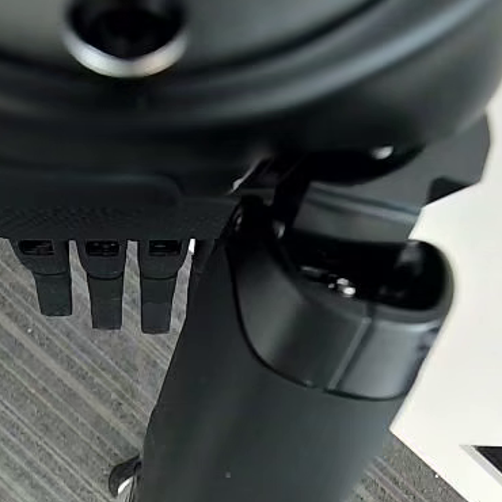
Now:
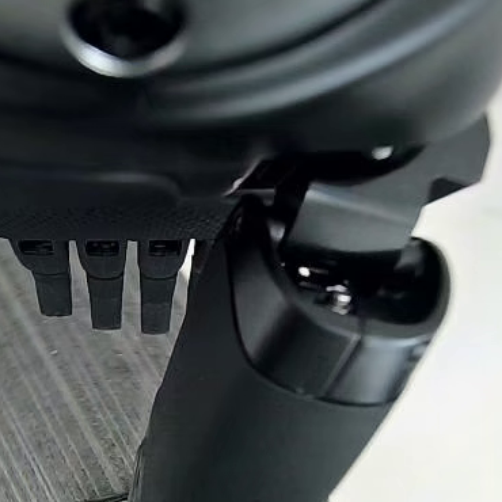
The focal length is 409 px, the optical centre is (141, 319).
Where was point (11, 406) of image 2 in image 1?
[6, 399]
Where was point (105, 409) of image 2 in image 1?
[101, 372]
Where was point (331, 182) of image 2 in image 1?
on the gripper
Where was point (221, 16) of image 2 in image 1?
on the gripper
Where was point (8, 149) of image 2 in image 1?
on the gripper
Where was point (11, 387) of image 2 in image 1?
out of view
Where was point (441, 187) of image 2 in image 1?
on the gripper
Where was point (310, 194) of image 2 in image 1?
on the gripper
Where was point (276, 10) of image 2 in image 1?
on the gripper
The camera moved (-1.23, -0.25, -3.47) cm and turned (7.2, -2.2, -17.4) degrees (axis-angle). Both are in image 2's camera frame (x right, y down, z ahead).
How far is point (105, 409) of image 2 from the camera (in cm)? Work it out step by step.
Same point in image 1: (101, 372)
Lens distortion: small
Corrected for the turn = (101, 372) rotated by (-7.2, 2.2, 17.4) degrees = (94, 412)
Disparity in x = 94 - 105 = -11 px
Pixels from centre = 94 - 141 = -47 px
Depth = (focal length * move right - pixels from centre * move ahead) / disparity = (409 * (-1.23) - (-47) * (-3.47)) / (-11) = (-503.07 - 163.09) / (-11) = -666.16 / (-11) = 60.6 cm
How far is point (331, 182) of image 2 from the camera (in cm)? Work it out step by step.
Same point in image 1: it moves with the camera, so can't triangulate
Depth ≈ 5.5 cm
